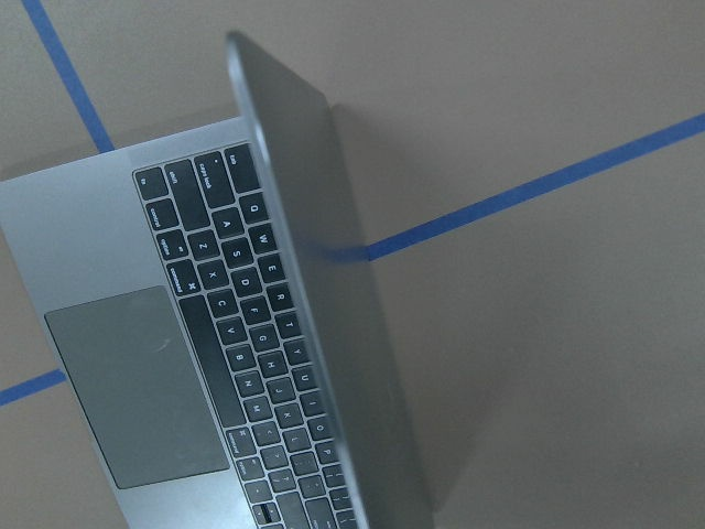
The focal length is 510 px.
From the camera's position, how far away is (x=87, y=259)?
11.94 inches

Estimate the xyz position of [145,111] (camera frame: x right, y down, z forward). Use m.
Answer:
(-0.121, -0.091, 0.300)

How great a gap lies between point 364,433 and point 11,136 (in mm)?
284

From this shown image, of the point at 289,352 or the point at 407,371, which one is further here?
the point at 407,371

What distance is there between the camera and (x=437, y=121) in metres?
0.295

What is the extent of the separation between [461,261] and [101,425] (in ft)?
0.833

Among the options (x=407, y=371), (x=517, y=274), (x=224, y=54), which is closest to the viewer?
(x=224, y=54)

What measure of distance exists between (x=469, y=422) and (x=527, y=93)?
21.2 centimetres

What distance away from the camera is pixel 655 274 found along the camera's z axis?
313 millimetres

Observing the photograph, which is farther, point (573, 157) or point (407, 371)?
point (407, 371)

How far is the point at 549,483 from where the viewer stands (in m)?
0.355

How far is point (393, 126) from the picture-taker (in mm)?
297

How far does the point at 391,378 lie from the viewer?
0.986 ft

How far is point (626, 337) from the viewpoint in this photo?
0.324m

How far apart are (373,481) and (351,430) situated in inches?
1.17

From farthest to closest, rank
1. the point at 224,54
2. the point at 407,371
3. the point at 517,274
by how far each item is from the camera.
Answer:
the point at 407,371, the point at 517,274, the point at 224,54

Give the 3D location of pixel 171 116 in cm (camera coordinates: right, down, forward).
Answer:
(-10.6, -8.8, 29.9)

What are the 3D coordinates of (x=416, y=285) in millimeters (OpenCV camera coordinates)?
(40, 12, 321)

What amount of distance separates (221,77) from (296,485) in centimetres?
25.8

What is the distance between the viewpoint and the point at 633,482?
1.154 ft

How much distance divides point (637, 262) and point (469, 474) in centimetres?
17.9

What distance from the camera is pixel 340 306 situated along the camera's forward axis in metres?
0.179

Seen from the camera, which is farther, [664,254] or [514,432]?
[514,432]
